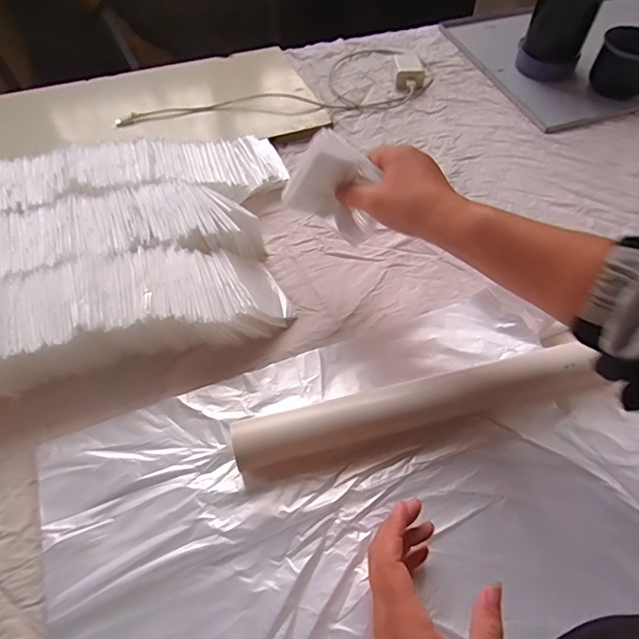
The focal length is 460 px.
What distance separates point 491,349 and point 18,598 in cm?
43.9

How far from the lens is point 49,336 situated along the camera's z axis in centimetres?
38.7

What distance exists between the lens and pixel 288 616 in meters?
0.32

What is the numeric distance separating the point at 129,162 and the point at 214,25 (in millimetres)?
1436

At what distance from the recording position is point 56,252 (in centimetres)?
43.7

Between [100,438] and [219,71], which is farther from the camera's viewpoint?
[219,71]

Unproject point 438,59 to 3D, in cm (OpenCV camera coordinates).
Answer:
(19.6, -42.7, 75.5)

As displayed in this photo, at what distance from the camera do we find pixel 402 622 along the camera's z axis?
0.27m

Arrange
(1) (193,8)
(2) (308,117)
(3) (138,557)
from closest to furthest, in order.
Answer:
(3) (138,557)
(2) (308,117)
(1) (193,8)

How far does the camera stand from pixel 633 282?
27.8 centimetres

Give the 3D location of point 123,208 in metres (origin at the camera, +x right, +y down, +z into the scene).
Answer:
(-0.200, -0.113, 0.468)

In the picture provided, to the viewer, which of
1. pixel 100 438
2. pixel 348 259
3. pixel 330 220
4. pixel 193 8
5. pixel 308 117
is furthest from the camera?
pixel 193 8

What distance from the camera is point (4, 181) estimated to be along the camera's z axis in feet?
1.60

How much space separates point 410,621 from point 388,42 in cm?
83.3

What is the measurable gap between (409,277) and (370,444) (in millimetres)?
203

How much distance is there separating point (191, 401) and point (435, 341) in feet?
0.79

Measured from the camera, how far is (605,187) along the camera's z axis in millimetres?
584

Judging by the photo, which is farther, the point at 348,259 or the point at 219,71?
the point at 219,71

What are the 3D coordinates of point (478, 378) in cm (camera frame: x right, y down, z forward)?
(14.0, 5.2, 40.3)

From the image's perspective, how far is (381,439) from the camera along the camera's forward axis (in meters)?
0.39

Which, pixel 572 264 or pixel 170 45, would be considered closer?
pixel 572 264

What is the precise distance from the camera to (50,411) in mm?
420

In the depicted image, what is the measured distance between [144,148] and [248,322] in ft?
0.88
